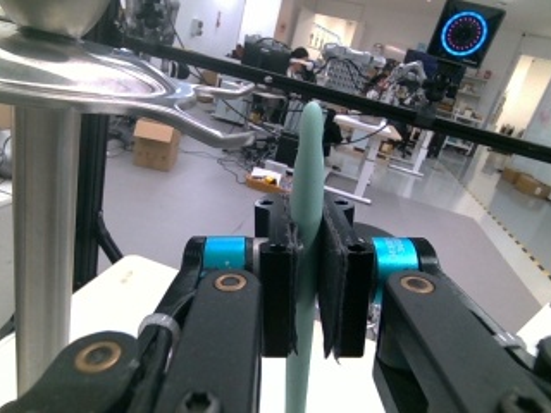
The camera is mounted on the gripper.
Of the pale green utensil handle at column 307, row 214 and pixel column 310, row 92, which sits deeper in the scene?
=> Pixel column 310, row 92.
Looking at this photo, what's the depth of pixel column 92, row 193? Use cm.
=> 126.6 centimeters.
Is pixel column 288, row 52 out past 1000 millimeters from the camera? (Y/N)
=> Y.
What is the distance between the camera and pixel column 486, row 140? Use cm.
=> 96.7 centimeters.
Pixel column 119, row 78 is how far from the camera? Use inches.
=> 4.4 inches.
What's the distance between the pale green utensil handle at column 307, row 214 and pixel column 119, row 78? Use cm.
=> 7.1 centimeters.
